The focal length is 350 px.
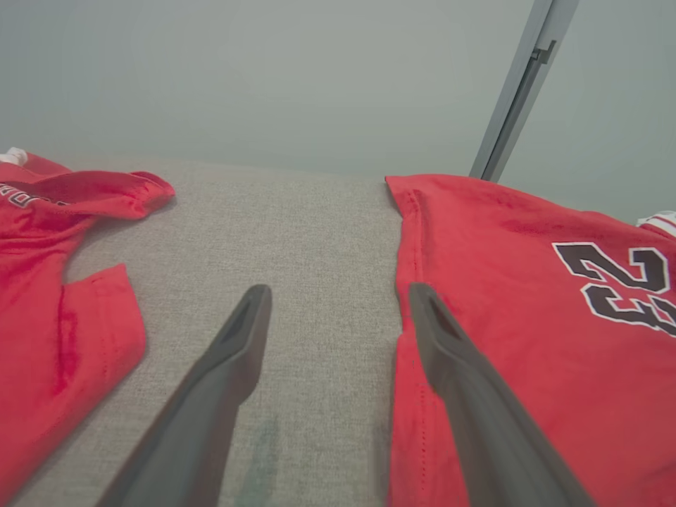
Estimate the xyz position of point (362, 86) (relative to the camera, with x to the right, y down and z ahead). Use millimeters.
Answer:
(39, -269, 557)

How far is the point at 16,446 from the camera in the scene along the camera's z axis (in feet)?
0.401

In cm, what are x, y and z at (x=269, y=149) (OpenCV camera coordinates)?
(-12.0, -18.2, 61.2)

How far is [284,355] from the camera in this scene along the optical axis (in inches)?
6.93

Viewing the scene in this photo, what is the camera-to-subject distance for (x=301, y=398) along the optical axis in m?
0.160

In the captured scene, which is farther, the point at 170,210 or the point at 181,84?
the point at 181,84

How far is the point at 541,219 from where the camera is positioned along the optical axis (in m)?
0.291

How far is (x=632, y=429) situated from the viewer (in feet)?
0.511

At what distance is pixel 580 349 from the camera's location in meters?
0.191

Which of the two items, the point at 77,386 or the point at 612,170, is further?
the point at 612,170

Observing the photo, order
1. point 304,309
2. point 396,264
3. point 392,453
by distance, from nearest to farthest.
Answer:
point 392,453
point 304,309
point 396,264

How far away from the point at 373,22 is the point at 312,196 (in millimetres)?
351

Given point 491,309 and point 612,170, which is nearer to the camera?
point 491,309

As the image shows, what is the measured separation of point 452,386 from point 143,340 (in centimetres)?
14.8

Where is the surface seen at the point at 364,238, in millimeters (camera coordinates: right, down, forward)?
(20, -11, 263)

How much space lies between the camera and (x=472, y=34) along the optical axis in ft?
1.701

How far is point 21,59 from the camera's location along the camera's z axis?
49.5 centimetres

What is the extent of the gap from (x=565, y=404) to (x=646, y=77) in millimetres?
695

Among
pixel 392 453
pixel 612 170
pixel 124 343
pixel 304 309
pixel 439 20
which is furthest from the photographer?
pixel 612 170

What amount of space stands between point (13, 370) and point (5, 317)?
0.113ft

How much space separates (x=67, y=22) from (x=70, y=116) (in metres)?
0.142

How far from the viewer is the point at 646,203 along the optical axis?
729 millimetres
